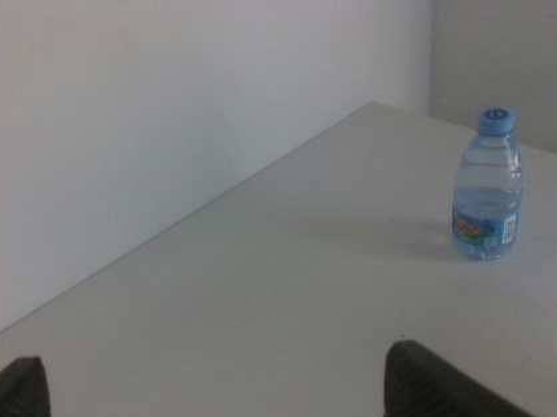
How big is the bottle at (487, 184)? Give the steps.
Actual size ≈ 15.9 cm
Edge pixels: (483, 258), (493, 108)
Size in the image = √((493 − 483)² + (258 − 108)²) = 150 px
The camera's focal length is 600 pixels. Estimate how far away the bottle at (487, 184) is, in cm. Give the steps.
Depth = focal length × actual size / size in the image = 600 × 15.9 / 150 = 63.6 cm
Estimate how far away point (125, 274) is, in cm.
75.6
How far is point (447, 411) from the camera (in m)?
0.092
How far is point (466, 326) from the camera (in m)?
0.582
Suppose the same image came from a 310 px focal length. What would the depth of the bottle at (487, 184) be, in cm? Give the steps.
Depth = focal length × actual size / size in the image = 310 × 15.9 / 150 = 32.9 cm
